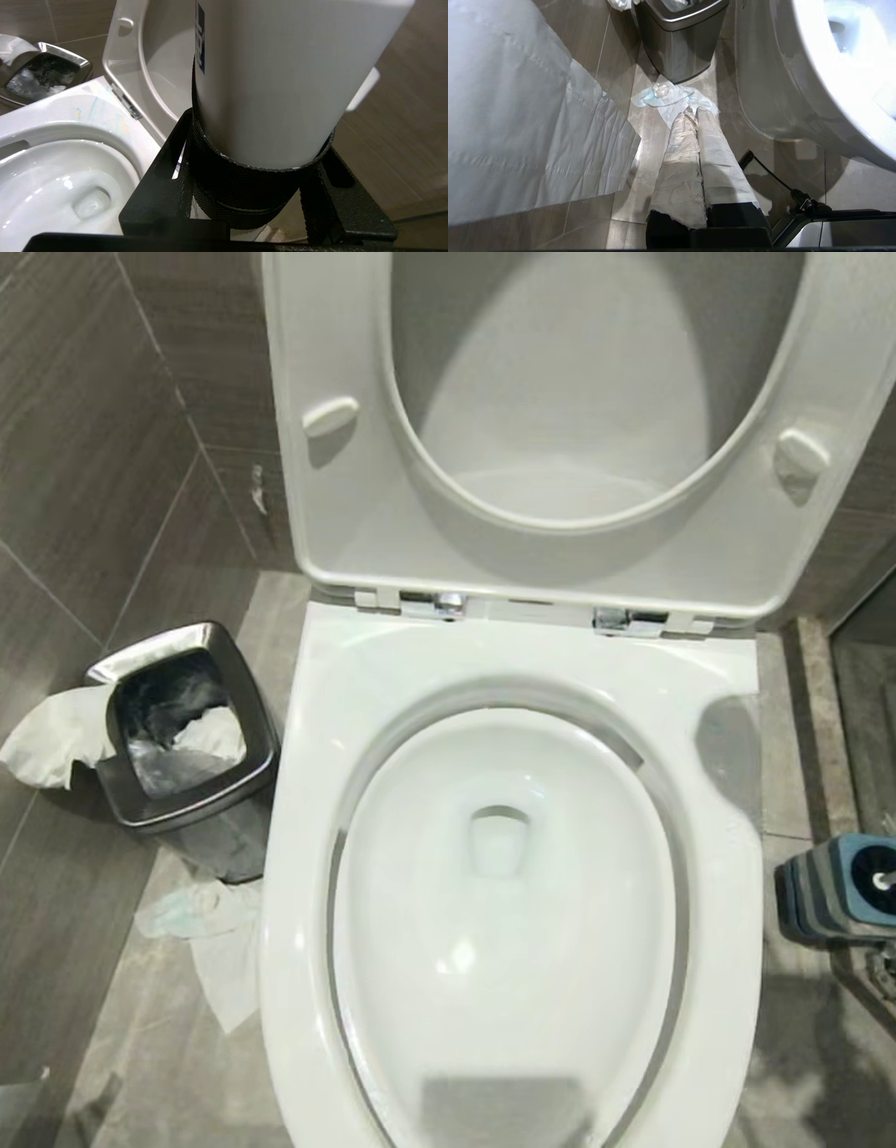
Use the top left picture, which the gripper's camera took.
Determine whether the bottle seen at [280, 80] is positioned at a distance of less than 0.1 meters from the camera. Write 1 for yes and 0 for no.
1

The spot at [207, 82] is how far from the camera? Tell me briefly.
From the viewpoint of this photo, the spot at [207, 82] is 0.069 meters away.

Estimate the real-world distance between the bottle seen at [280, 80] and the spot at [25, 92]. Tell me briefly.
The Euclidean distance from the bottle seen at [280, 80] to the spot at [25, 92] measures 0.786 meters.

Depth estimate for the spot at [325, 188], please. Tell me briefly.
The spot at [325, 188] sits 0.081 meters from the camera.

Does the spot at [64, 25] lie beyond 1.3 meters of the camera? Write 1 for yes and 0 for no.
0

